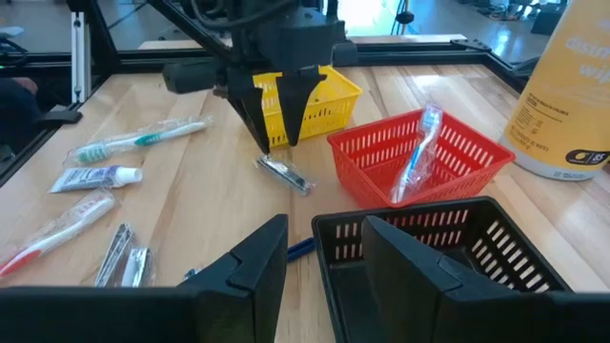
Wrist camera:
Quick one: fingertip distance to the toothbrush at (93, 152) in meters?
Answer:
approx. 0.383m
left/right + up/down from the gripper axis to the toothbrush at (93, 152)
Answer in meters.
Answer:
left 0.268m, down 0.054m
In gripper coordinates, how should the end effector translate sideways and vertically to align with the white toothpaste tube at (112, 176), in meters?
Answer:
left 0.218m, down 0.067m
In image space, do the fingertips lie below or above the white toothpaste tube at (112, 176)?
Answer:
below
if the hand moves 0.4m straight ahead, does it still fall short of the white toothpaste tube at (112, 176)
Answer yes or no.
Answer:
no
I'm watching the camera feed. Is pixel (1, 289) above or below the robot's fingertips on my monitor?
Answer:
below
